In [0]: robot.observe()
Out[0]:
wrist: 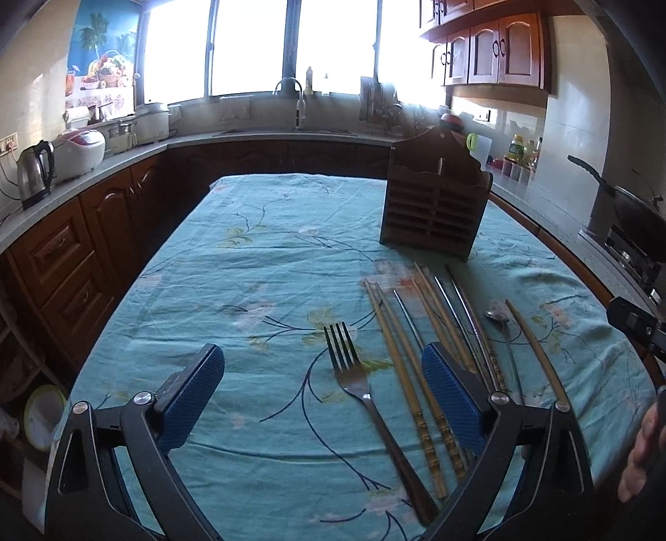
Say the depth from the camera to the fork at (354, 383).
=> 181 mm.
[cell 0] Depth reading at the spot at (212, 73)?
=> 1434 mm.
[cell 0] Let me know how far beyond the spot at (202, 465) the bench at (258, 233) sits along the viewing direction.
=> 249 mm.
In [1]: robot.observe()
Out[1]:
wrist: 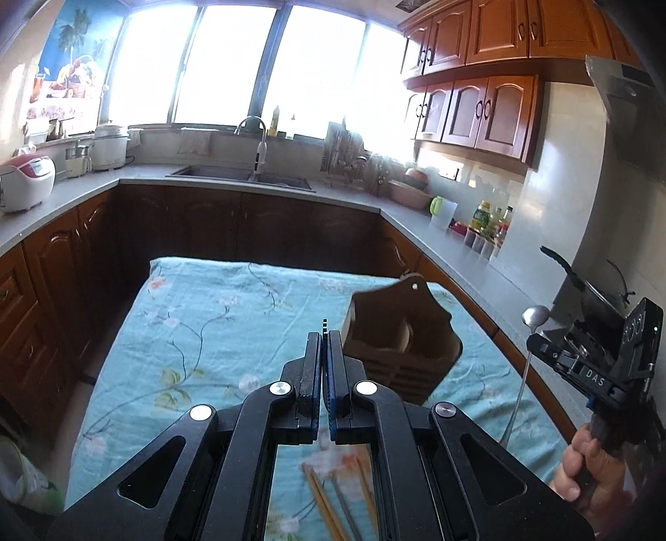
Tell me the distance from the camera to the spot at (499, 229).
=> 1004 mm.
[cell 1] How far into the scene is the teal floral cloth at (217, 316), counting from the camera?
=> 421 mm.
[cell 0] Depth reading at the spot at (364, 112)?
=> 1411 mm.
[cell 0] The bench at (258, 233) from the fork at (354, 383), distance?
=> 259 mm.
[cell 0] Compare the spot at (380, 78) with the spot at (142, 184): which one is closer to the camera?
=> The spot at (142, 184).
